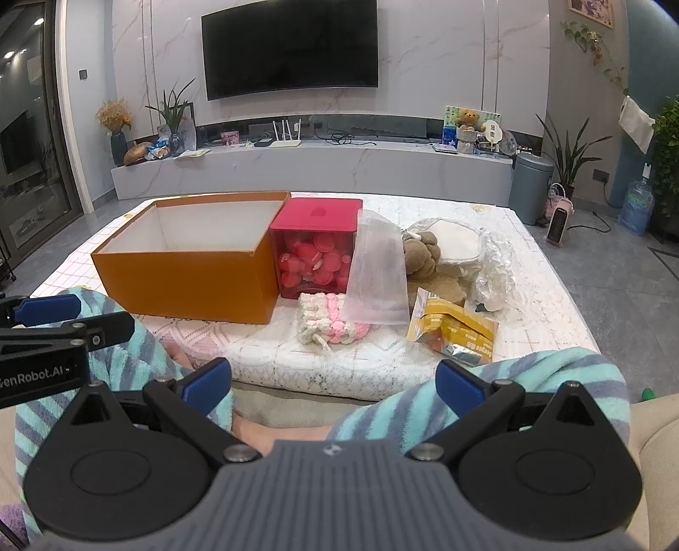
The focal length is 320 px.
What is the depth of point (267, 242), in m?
0.415
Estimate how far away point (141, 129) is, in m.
2.136
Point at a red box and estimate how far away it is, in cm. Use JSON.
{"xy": [312, 230], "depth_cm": 41.1}
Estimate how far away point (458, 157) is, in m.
1.684
